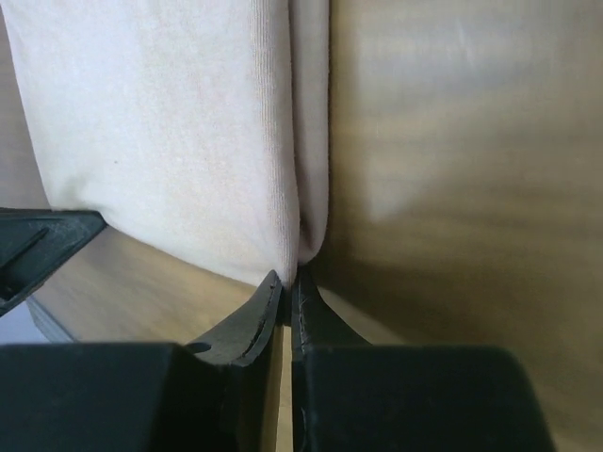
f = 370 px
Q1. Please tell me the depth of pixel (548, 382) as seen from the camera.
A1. about 10.1 cm

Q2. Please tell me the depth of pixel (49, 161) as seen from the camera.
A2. about 26.3 cm

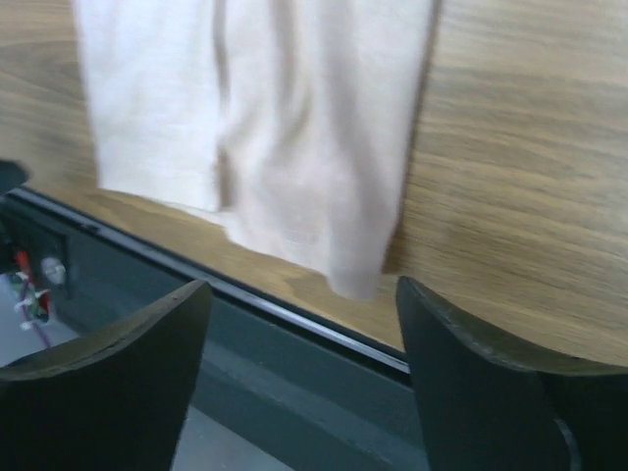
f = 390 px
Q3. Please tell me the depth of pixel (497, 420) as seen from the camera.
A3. about 6.7 cm

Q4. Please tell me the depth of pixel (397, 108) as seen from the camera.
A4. about 16.6 cm

